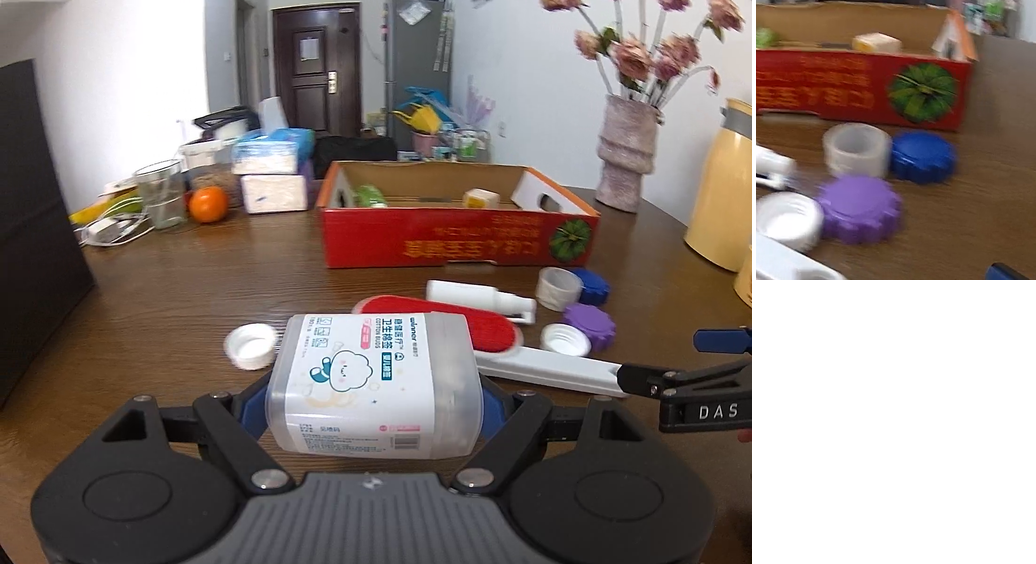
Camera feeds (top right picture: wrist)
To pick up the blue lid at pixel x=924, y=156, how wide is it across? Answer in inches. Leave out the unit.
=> 2.0
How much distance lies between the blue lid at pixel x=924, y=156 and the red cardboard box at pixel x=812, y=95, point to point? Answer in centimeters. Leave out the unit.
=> 12.4
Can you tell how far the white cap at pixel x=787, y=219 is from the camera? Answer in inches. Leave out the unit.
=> 8.9
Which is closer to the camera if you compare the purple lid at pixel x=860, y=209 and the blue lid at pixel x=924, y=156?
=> purple lid
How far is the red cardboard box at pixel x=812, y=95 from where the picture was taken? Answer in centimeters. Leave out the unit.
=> 33.7
